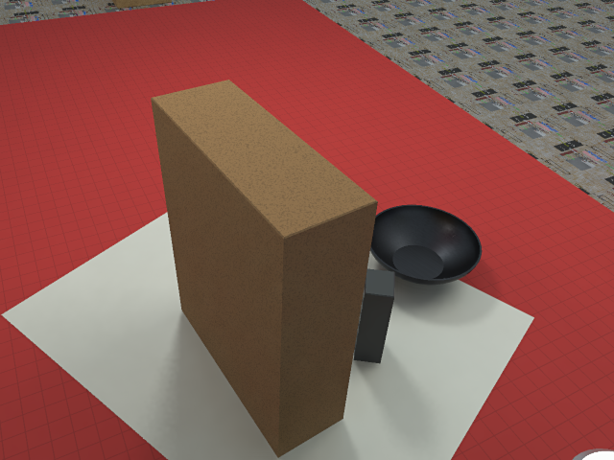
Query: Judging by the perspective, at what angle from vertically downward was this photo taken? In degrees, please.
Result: 50
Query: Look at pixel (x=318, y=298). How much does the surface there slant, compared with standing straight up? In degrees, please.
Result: 0
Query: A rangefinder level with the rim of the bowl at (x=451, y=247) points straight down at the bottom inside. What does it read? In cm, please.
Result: 3.4
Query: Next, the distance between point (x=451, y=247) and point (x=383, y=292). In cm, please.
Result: 19.9
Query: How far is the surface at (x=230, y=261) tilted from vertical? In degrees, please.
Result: 0
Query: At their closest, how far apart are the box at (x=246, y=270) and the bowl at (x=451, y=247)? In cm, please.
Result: 12.6
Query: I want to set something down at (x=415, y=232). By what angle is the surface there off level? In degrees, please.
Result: 38
